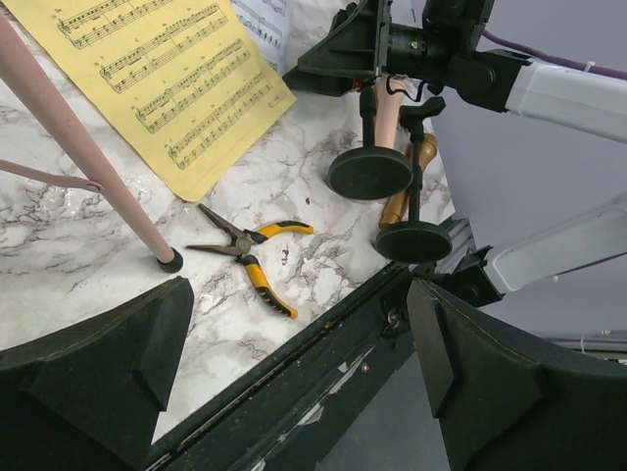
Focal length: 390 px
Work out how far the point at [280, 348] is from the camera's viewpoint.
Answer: Around 43.0 cm
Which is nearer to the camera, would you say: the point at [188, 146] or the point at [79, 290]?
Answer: The point at [79, 290]
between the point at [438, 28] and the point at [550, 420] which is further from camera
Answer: The point at [438, 28]
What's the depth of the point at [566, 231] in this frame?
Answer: Around 45.8 cm
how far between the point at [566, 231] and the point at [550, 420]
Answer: Around 47.6 cm
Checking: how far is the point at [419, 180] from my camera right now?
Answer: Around 61.7 cm
